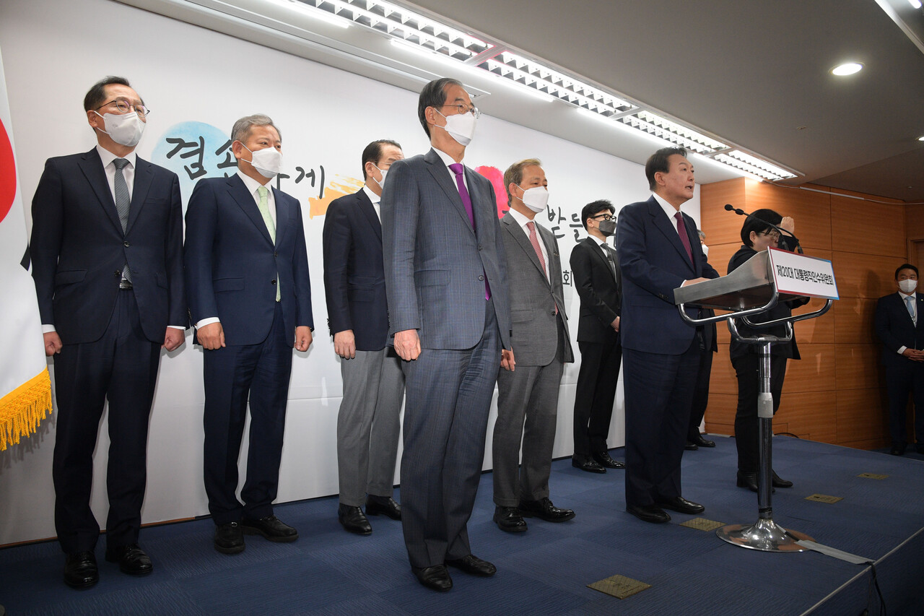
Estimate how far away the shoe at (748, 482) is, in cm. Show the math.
Edges: (736, 481), (757, 481)
Actual size across the line of sight ≈ 11.9 cm
Size in the image = 757 - 736 = 21 px
Focal length ≈ 620 px
Depth = focal length × actual size / size in the image = 620 × 11.9 / 21 = 351.3 cm
